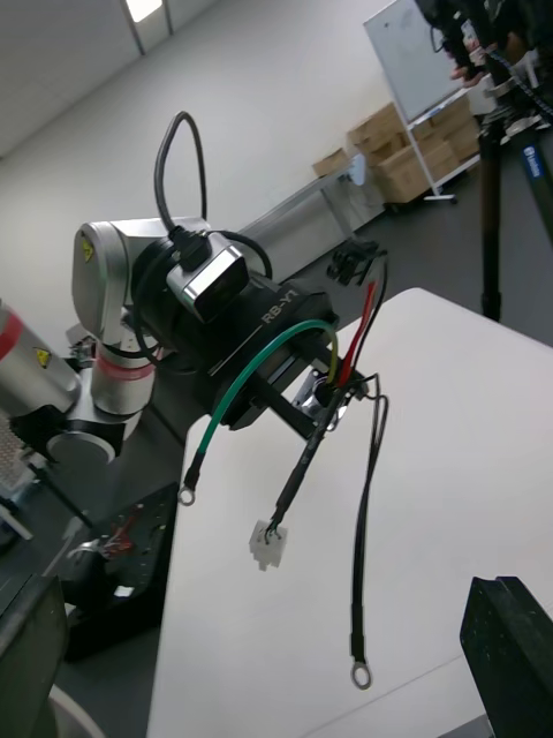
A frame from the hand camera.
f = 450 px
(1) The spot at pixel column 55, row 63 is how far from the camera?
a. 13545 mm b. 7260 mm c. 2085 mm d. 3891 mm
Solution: d.
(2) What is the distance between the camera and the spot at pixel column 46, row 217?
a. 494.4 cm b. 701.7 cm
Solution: a.
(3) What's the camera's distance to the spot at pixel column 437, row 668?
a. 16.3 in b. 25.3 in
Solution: a.
